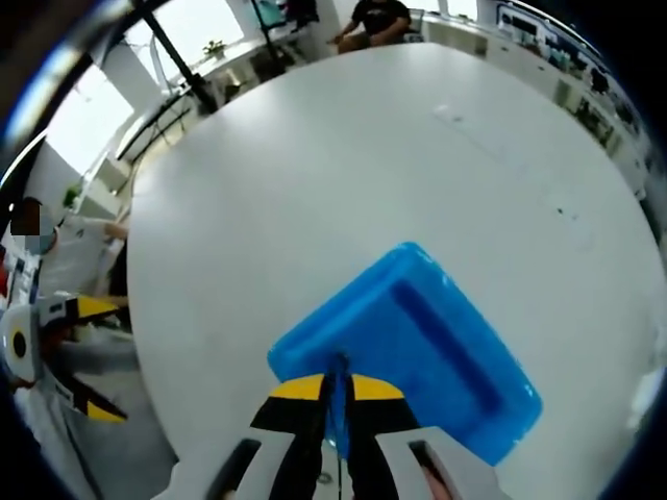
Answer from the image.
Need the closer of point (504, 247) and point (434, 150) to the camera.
Point (504, 247).
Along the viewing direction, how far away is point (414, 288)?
17.7 centimetres.
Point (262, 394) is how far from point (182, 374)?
11.5 centimetres.
